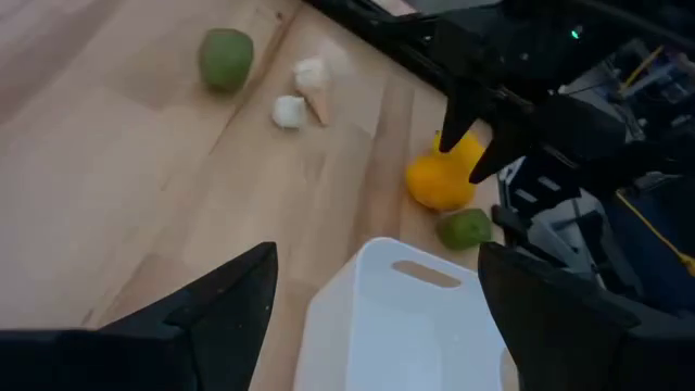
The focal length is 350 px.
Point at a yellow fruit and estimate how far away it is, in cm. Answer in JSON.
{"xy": [440, 188], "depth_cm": 34.5}
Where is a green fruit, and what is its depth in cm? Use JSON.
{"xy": [225, 53], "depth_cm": 28.7}
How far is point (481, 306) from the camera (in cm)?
25.7
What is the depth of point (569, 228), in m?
2.32
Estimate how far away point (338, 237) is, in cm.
30.1
